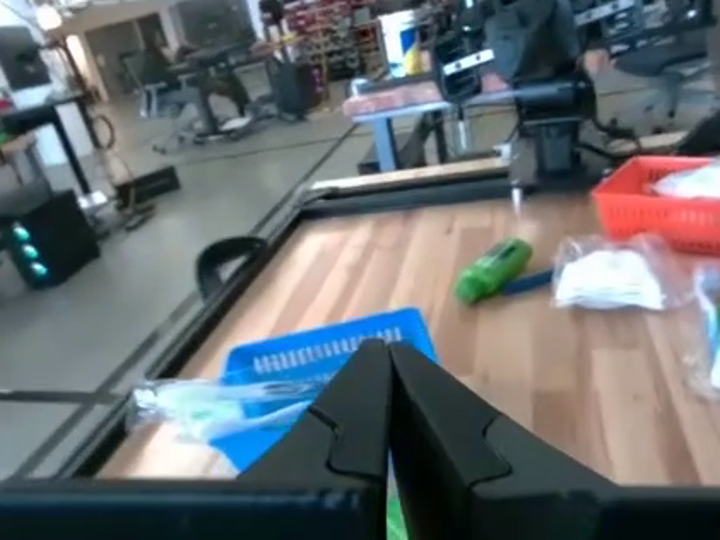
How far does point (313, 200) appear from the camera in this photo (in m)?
0.87

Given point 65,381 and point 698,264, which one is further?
point 65,381

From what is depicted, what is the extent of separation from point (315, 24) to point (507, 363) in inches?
192.24

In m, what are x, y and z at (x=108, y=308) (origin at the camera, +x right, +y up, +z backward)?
(-1.344, -0.206, -2.891)

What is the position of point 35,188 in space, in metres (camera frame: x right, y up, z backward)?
(-2.095, 0.523, -3.468)

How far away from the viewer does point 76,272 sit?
3.47 m

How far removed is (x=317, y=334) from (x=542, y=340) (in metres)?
0.19

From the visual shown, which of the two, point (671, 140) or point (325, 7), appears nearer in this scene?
point (671, 140)

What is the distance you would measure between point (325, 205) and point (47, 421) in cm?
180.4

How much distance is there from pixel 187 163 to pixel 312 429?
216.46 inches

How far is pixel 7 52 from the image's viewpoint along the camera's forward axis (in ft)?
11.20

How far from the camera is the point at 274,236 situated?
2.540 feet

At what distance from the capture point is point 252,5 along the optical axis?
185.62 inches

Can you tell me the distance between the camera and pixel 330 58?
4.90m

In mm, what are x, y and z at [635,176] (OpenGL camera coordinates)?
(295, 100, -609)

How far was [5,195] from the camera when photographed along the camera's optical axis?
338.8cm

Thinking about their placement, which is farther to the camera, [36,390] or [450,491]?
[36,390]

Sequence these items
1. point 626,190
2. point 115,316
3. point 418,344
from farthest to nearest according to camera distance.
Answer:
point 115,316 → point 626,190 → point 418,344

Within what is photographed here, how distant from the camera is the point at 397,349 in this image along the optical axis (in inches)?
3.97

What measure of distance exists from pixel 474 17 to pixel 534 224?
0.797 feet

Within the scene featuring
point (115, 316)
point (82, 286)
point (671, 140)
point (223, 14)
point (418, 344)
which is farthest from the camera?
point (223, 14)

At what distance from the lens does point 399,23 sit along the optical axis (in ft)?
6.21
